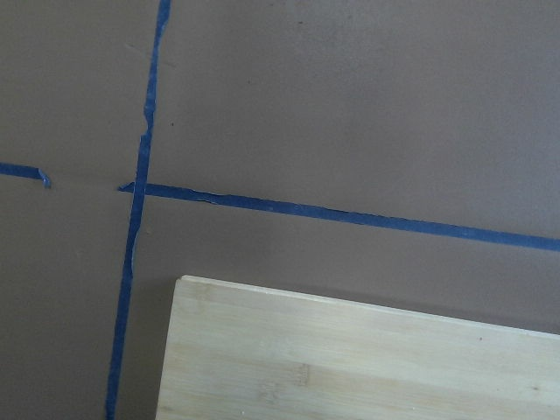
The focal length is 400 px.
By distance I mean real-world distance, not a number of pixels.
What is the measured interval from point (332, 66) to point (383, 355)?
24.8 centimetres

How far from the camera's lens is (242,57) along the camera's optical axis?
1.147 feet

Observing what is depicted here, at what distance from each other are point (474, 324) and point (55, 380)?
0.365 metres

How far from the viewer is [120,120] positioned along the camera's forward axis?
353 millimetres

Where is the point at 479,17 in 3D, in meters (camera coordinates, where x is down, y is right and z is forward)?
(-0.163, 0.169, 0.344)

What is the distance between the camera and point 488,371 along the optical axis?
33.3 centimetres

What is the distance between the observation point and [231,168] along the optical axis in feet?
1.151

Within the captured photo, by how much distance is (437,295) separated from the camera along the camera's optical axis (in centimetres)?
34.6

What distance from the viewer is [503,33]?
1.126 ft

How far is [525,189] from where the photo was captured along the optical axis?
344mm

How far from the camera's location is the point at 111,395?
0.356 metres

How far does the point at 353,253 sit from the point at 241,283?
0.101 metres

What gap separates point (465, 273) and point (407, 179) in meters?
0.094

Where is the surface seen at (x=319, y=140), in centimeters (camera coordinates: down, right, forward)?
(-5.9, 3.3, 34.8)

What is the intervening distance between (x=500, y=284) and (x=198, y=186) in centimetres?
27.3

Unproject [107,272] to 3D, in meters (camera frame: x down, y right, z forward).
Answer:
(0.056, -0.152, 0.355)

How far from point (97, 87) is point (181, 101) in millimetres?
75

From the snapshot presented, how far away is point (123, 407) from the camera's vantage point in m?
0.355
